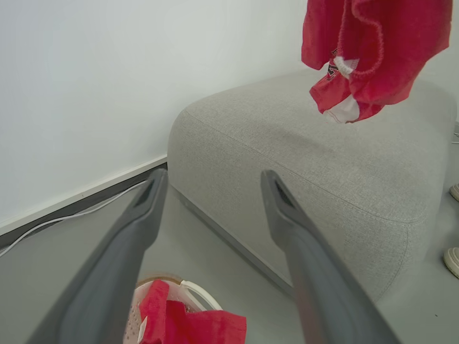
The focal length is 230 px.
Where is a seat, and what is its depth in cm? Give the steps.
Pixel: (282, 143)
Endpoints: (168, 145), (440, 199)
Size in pixels = sqrt((440 - 168)^2 + (199 - 145)^2) = 277 px
True size: about 51.4 cm
Depth = focal length * true size / size in pixels = 230 * 51.4 / 277 = 42.7 cm
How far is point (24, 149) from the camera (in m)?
0.470
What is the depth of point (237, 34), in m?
0.733
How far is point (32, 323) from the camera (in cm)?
40.9
